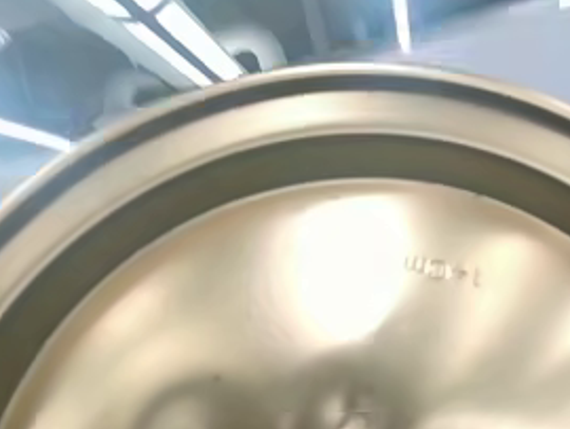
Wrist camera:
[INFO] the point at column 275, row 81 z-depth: 0.5 ft
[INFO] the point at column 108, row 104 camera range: 14.6 ft
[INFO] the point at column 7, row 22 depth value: 12.7 ft
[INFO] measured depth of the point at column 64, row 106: 14.7 ft
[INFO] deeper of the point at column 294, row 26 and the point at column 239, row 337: the point at column 294, row 26
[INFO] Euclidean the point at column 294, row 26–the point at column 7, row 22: 4.8 ft
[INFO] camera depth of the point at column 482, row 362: 0.5 ft
